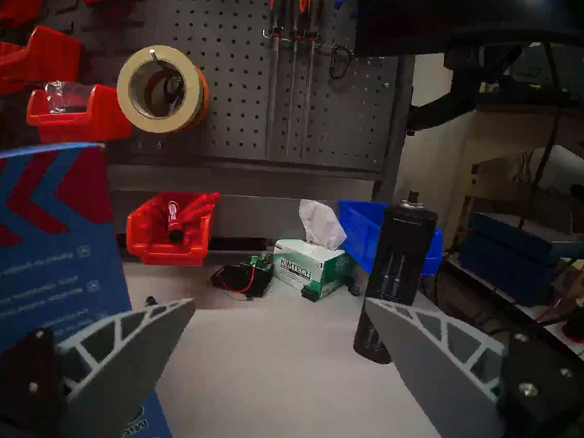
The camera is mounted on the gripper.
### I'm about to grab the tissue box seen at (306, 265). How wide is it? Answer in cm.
13.6 centimetres

